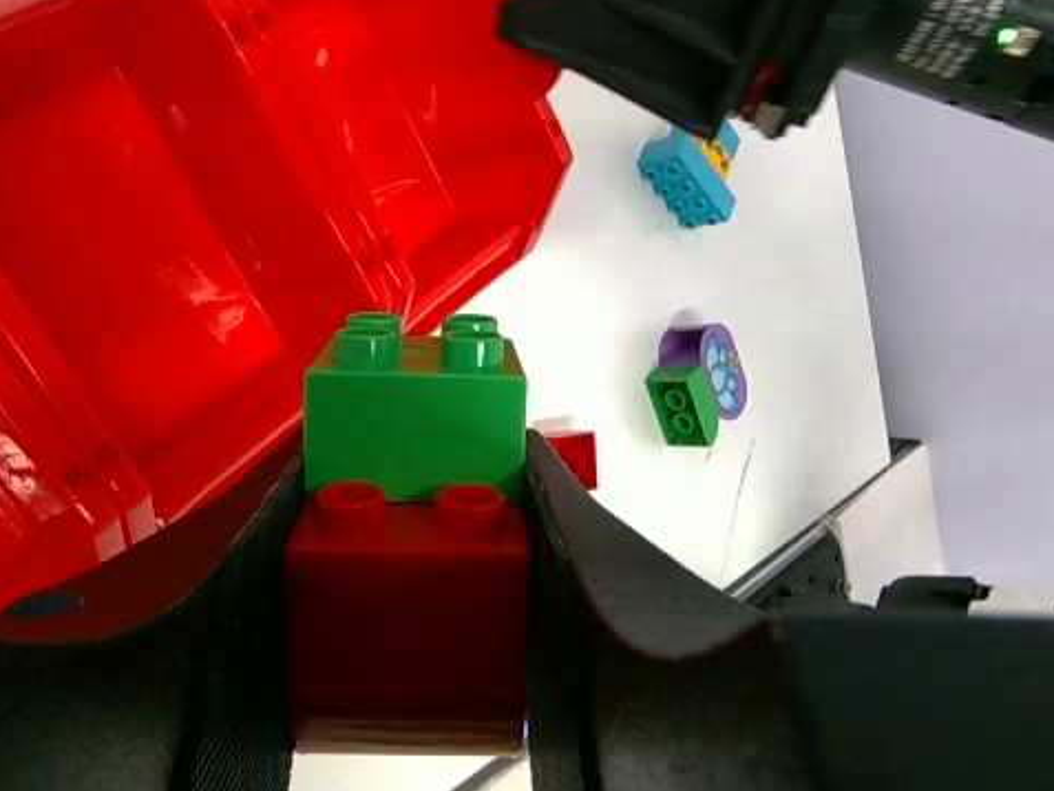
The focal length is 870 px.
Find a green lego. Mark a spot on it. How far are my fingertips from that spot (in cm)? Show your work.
Where the fingertips would meet: at (417, 440), depth ≈ 14.9 cm
Green lego: at (407, 414), depth ≈ 12.1 cm
Forward = object depth − fingertip depth = 12.1 − 14.9 = -2.8 cm
Right of the fingertips ≈ 0.0 cm
Down from the fingertips ≈ -0.7 cm
Straight-line distance = √(forward² + right² + down²) = √((-2.8)² + 0.0² + (-0.7)²) = 2.9 cm
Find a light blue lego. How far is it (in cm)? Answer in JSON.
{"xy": [672, 164], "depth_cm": 52.7}
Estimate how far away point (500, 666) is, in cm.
10.9
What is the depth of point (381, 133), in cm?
41.1
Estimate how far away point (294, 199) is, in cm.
31.0
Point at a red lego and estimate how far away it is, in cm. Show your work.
Position in the image: (407, 595)
Opposite edges: (404, 744), (409, 503)
Size in pixels = √((409 − 404)² + (744 − 503)²) = 241 px
True size ≈ 3.1 cm
Distance = focal length × true size / size in pixels = 870 × 3.1 / 241 = 11.2 cm
